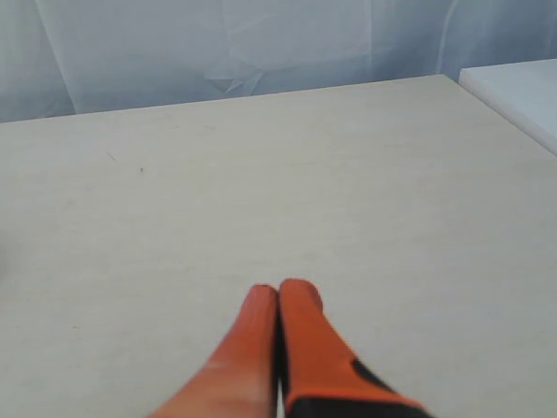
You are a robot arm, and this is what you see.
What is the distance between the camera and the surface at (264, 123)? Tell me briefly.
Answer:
I'd estimate 58.2 centimeters.
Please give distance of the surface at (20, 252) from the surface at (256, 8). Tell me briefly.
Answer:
Looks like 43.8 centimeters.
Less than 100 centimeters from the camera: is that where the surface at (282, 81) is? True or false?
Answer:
true
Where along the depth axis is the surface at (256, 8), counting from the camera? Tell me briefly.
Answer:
63.6 centimeters.
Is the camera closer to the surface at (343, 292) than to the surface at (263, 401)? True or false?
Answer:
false
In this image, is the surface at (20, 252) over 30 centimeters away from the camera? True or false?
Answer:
true
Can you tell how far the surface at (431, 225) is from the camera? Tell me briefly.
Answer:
Roughly 40.1 centimeters.
